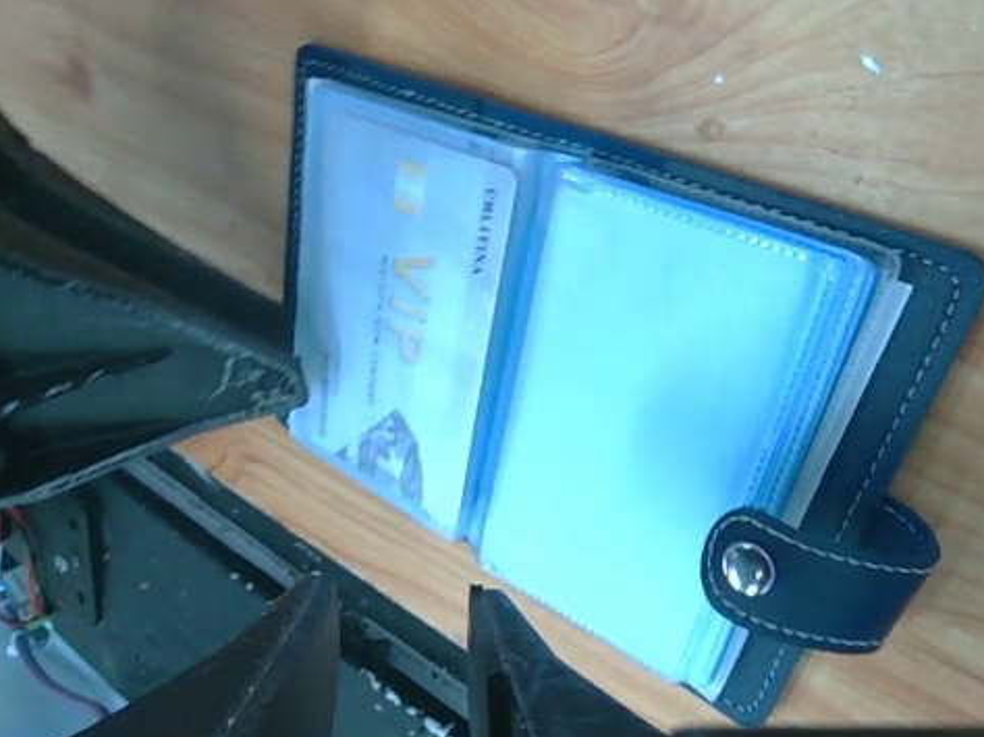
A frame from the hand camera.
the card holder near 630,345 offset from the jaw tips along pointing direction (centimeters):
5.0
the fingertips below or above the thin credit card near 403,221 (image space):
below
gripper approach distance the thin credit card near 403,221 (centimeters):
9.1
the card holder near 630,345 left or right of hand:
right
